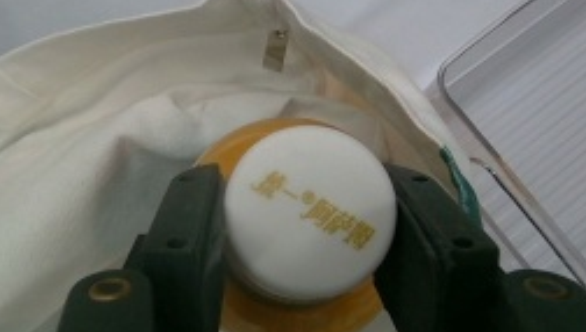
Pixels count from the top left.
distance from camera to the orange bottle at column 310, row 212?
3.5 inches
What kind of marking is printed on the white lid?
Gold Chinese characters
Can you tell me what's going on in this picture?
A dark two-fingered gripper is holding a white-capped bottle with an orange-brown body at a cream fabric bag, with a clear-edged tray or bin off to the right.
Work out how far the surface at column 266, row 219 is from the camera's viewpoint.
3.5 inches
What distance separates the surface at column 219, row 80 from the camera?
7.9 inches
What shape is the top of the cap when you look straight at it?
Round, like a disc
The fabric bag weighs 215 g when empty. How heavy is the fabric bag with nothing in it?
215 g
